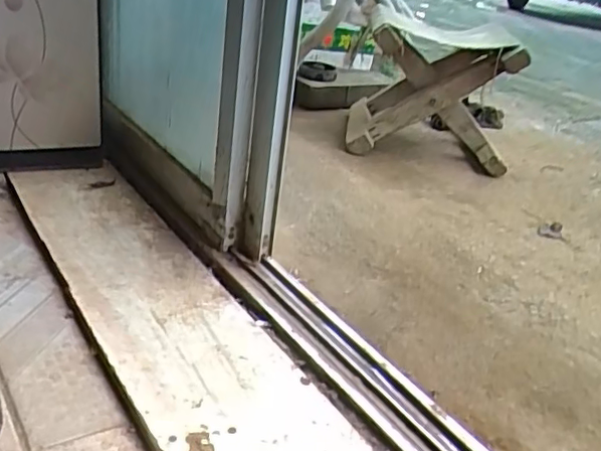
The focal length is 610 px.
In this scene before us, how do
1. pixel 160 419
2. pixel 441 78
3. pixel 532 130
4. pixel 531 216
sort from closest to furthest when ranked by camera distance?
pixel 160 419 → pixel 531 216 → pixel 441 78 → pixel 532 130

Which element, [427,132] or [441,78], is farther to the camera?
[427,132]

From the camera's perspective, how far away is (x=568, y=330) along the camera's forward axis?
0.717 meters

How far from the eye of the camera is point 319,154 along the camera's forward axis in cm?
103.2

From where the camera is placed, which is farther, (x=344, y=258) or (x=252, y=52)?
(x=344, y=258)

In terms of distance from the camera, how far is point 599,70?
1.856m

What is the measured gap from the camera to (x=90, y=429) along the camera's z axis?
591 mm

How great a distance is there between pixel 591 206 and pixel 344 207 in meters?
0.449

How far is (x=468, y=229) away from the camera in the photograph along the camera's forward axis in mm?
894

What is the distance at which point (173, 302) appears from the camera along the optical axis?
76.9 cm

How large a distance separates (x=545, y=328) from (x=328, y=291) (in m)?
0.276

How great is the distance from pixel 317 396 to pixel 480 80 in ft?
2.132

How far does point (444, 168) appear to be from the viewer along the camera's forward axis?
1.122 m

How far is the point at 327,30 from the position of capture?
120.3 cm

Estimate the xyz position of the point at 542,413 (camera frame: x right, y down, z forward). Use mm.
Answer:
(253, 196, 642)

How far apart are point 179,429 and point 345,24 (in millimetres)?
882

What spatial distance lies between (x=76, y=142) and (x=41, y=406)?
51.2cm

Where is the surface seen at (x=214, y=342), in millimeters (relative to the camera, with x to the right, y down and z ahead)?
(-100, 136, 712)

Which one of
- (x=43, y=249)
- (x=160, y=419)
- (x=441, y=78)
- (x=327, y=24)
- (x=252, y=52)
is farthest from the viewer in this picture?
(x=327, y=24)

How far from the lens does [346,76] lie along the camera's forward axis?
1376 millimetres

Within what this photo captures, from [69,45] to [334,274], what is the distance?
0.839 meters

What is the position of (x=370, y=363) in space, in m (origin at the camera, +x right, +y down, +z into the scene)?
(0.079, 0.157, 0.697)
